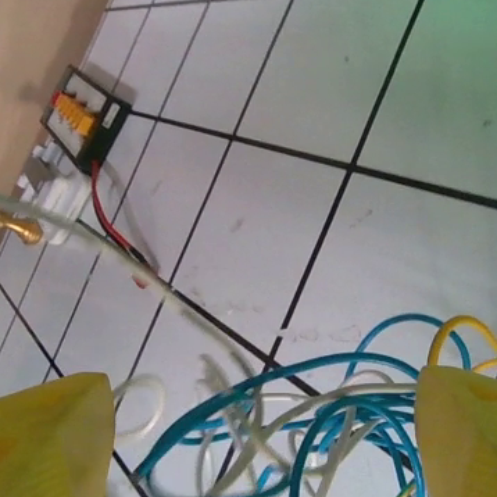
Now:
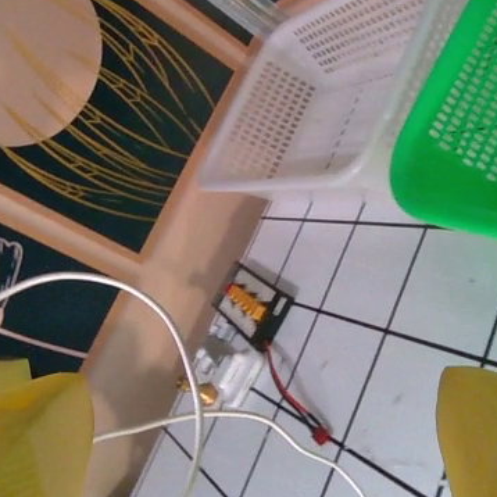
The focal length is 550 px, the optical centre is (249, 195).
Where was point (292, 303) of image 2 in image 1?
[128, 112]
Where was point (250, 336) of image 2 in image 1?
[76, 156]
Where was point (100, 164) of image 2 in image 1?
out of view
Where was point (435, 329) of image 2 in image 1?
[292, 130]
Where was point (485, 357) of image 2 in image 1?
[353, 163]
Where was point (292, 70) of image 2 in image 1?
out of view
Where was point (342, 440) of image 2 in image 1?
[169, 280]
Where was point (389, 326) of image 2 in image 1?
[236, 131]
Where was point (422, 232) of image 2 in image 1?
[289, 1]
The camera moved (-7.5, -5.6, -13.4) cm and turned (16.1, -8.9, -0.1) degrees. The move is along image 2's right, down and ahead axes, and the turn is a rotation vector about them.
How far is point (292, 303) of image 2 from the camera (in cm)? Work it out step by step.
Match in image 1: (128, 112)
Lens distortion: small
Without the rotation = (128, 112) rotated by (-16.1, 8.9, 0.1) degrees = (216, 268)
Parallax in x = 216 - 292 = -76 px
Pixels from centre = 216 - 249 = -33 px
Depth = (focal length × move right - pixels from centre × move ahead) / parallax = (550 × (-7.5) - (-33) × (-13.4)) / (-76) = (-4125 - 442.2) / (-76) = -4567.2 / (-76) = 60.1 cm
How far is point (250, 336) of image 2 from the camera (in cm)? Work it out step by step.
Match in image 1: (76, 156)
Lens distortion: small
Without the rotation = (76, 156) rotated by (-16.1, 8.9, 0.1) degrees = (164, 311)
Parallax in x = 164 - 250 = -86 px
Pixels from centre = 164 - 249 = -85 px
Depth = (focal length × move right - pixels from centre × move ahead) / parallax = (550 × (-7.5) - (-85) × (-13.4)) / (-86) = (-4125 - 1139) / (-86) = -5264 / (-86) = 61.2 cm
